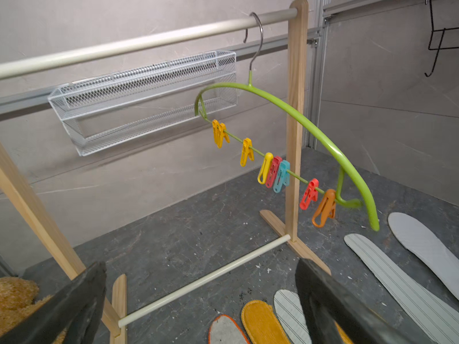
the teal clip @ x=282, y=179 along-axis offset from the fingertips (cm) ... 22
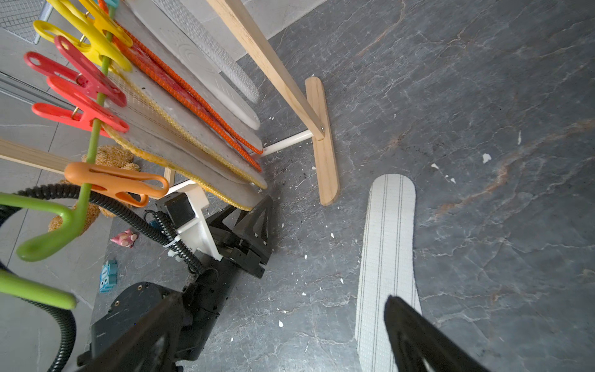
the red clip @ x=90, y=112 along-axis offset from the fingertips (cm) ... 9
